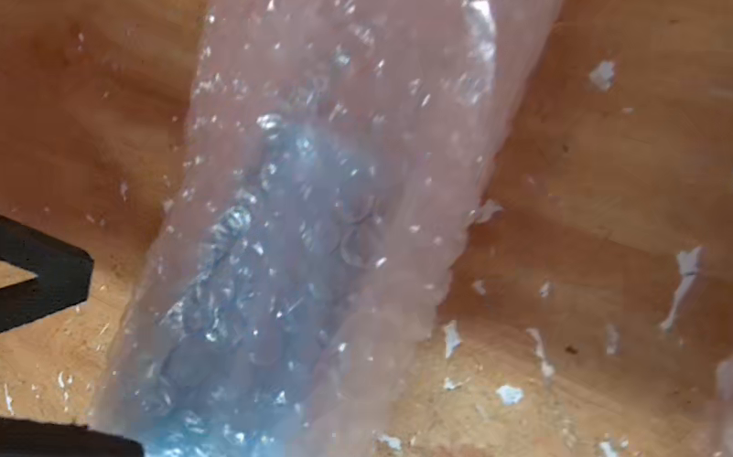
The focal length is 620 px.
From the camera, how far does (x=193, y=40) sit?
0.217 m

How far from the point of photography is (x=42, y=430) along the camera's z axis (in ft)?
0.350

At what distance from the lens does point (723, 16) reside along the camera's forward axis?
0.188m

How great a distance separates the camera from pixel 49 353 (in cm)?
21.9

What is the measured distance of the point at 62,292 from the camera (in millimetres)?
166

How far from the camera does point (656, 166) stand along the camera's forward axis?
187 millimetres

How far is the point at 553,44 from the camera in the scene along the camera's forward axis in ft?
0.640

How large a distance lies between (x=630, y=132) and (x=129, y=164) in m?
0.157

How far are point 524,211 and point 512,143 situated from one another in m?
0.018

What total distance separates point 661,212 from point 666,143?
0.017 m

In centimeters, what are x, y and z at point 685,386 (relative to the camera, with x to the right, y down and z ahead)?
(8.0, 4.0, 18.1)

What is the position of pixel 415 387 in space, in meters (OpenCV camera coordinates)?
(0.013, 0.046, 0.193)

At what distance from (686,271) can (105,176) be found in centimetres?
18.4

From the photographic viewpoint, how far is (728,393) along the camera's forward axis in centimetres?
17.9

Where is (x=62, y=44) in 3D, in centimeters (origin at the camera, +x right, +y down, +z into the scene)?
(-11.8, -6.7, 22.8)

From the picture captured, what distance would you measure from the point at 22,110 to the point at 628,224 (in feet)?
0.701

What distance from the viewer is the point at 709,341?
0.594ft

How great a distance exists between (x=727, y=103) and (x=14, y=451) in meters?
0.187
